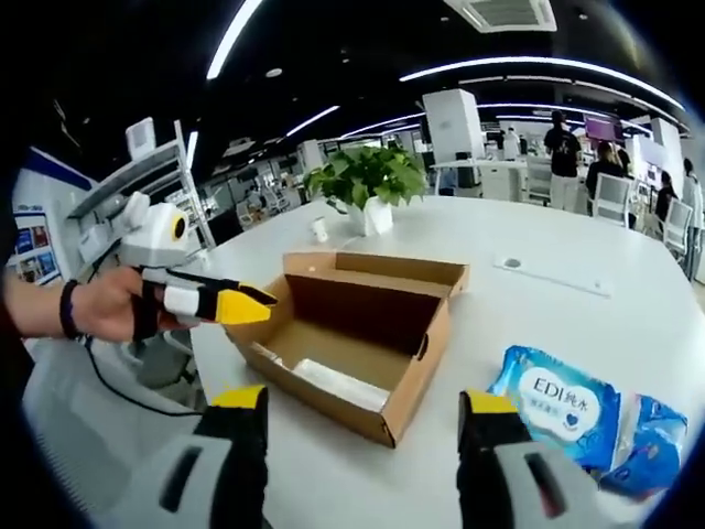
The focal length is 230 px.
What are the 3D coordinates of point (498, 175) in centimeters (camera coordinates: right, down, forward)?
(176.7, -140.9, 242.5)

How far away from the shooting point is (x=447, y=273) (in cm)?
38.5

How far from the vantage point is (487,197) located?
2.689m

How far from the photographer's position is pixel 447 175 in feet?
12.437

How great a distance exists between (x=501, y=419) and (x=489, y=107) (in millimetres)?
7016

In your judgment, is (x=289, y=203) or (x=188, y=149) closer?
(x=188, y=149)

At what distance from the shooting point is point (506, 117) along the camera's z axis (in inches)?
159.46

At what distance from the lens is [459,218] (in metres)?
0.733

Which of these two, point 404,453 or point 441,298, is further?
point 441,298

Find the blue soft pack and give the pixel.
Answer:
[556, 403]

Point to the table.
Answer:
(573, 303)

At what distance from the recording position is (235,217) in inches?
98.70

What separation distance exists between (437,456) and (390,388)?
0.342ft

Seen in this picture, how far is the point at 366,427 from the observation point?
0.191m

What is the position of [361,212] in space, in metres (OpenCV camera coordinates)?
(-0.003, -0.223, 0.701)

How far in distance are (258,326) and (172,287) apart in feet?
0.751

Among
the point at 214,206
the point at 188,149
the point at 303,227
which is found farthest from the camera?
the point at 214,206

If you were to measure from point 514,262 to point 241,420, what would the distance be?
53.3 cm

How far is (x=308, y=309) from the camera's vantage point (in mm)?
417
